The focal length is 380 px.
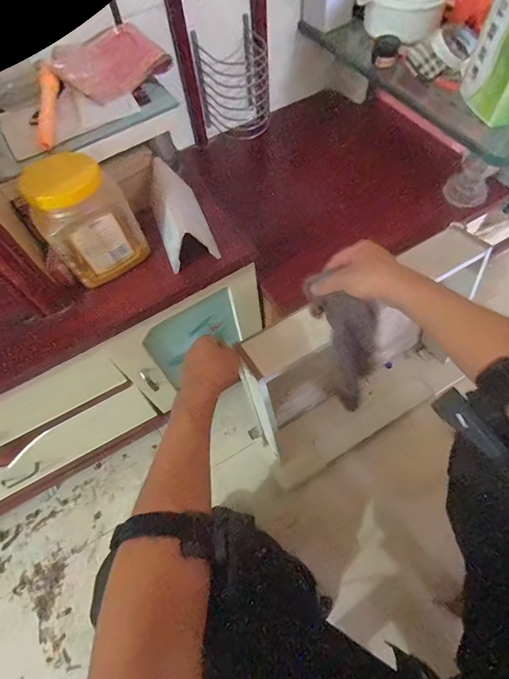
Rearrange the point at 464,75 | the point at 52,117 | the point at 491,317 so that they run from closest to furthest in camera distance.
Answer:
the point at 491,317
the point at 52,117
the point at 464,75

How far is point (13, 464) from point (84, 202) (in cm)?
49.7

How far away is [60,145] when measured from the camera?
0.512 metres

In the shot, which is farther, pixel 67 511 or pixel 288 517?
pixel 67 511

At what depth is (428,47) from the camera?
24.80 inches

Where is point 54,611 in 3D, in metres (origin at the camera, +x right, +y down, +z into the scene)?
(-0.386, 0.525, 0.733)

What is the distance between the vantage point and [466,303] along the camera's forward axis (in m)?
0.375

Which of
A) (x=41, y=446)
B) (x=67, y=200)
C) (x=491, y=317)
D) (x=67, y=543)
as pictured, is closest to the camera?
(x=491, y=317)

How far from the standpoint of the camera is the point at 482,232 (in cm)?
90.9

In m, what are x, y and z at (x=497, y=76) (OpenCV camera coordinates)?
(0.348, -0.377, 0.545)

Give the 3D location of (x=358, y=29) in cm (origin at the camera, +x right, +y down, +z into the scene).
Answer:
(21.1, -62.9, 77.2)

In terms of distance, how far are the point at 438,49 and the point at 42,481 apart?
1119 millimetres

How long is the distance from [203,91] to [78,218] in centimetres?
47.7

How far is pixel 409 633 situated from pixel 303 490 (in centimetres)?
28.5

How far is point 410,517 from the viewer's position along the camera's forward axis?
785mm

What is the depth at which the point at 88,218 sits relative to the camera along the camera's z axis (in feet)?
1.495

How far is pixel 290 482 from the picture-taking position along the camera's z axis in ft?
2.546

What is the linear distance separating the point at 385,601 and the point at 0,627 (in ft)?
2.340

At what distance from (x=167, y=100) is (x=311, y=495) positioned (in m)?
0.737

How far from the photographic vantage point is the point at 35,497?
831mm

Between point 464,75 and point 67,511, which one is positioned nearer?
point 464,75

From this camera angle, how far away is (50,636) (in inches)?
28.04

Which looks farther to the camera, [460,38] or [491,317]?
[460,38]
